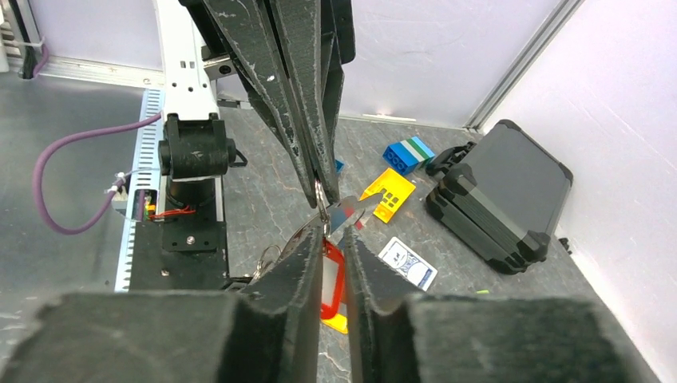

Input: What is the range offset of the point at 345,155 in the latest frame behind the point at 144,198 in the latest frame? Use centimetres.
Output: 21 cm.
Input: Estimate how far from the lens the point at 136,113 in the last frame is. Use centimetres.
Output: 59 cm.
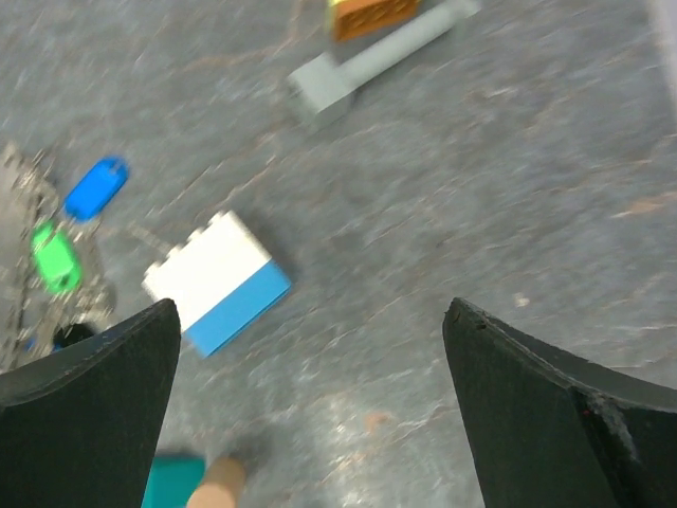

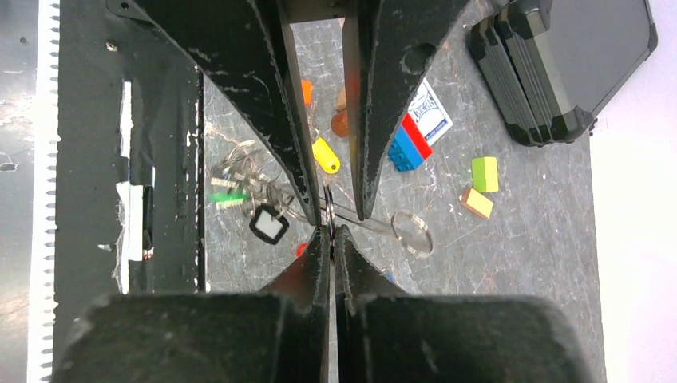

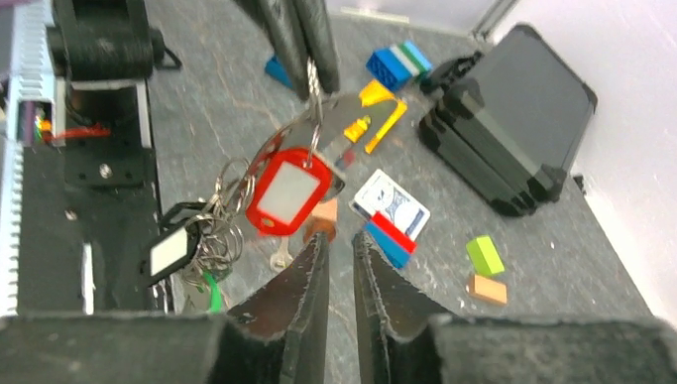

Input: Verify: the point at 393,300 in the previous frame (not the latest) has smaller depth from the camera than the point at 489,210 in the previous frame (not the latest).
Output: Yes.
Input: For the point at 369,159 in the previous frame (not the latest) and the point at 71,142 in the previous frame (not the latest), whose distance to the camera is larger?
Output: The point at 71,142 in the previous frame (not the latest).
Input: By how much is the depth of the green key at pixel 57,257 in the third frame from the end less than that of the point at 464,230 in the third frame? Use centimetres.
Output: 22 cm.
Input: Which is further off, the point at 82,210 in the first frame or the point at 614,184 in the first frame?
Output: The point at 614,184 in the first frame.
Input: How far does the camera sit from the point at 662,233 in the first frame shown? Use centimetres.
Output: 62 cm.
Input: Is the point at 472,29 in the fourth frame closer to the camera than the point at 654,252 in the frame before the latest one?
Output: No.
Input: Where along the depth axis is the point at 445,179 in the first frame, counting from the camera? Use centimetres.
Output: 61 cm.
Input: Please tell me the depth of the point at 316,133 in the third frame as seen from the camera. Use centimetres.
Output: 40 cm.
